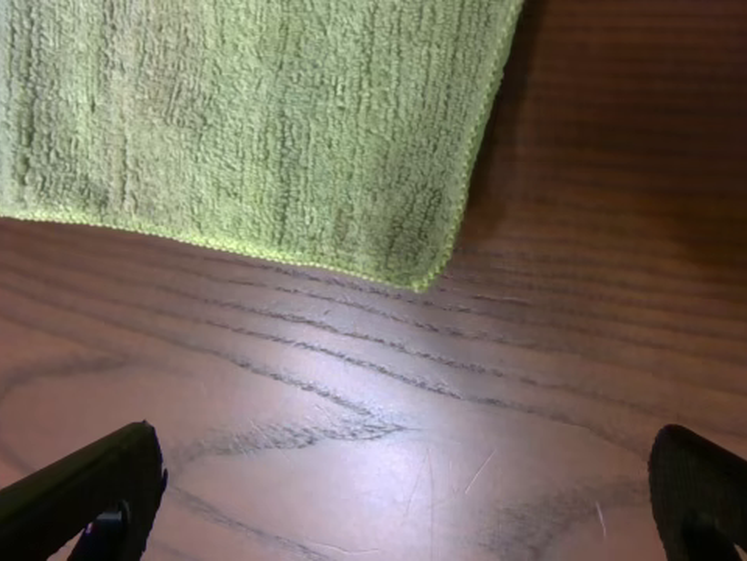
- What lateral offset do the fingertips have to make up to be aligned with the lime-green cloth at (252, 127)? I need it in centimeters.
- Roughly 4.8cm to the left.
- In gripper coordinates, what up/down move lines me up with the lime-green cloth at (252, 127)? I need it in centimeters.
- You'd move 4.8cm up.
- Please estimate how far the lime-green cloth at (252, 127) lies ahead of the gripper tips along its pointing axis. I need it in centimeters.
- About 9.6cm, forward only.
